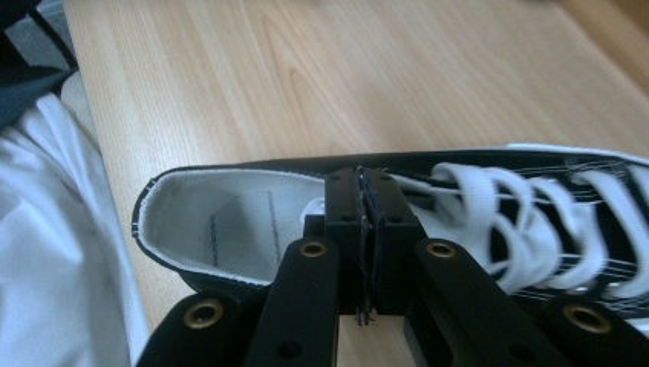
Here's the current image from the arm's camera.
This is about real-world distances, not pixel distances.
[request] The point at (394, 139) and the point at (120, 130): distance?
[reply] I'd say 16.7 cm.
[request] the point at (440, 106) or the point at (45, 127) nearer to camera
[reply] It's the point at (440, 106).
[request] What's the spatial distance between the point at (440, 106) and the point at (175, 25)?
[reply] approx 18.7 cm
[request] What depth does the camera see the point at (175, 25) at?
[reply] It's about 22.9 cm away.
